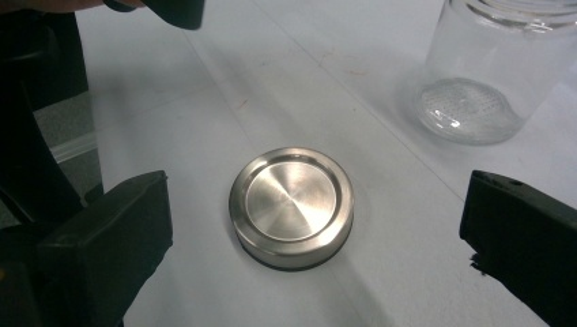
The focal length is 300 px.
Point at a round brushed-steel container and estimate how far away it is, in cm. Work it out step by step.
Location: (291, 200)
Opposite edges: (229, 208), (353, 208)
Apparent span = 353 - 229 = 124 px
Physical span: about 7.0 cm
Distance from the camera = focal length * physical span / apparent span = 300 * 7.0 / 124 = 16.9 cm
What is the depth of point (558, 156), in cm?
18.9
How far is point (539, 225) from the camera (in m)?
0.066
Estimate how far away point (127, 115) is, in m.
0.249
